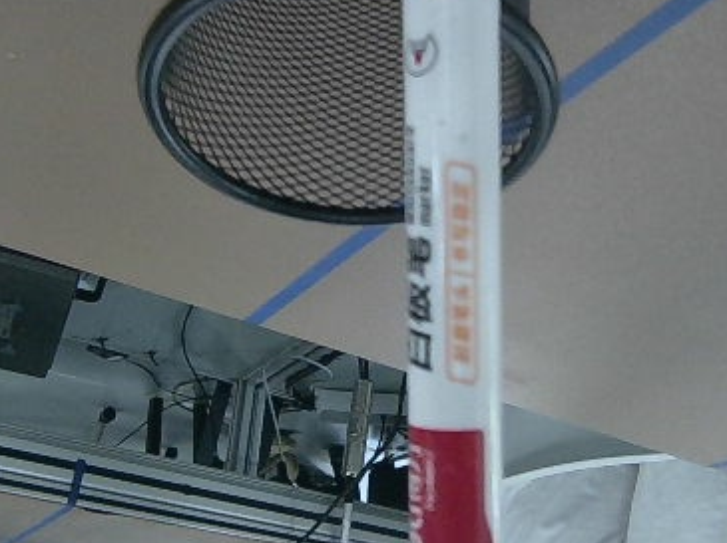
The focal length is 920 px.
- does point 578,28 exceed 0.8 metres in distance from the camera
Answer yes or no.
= No.
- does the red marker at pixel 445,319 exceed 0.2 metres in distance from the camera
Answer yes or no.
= No.
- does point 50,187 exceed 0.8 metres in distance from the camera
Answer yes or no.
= No.
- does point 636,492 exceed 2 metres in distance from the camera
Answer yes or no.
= No.
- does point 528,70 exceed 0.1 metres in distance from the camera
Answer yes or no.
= Yes.
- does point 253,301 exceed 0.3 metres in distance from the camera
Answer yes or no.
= Yes.
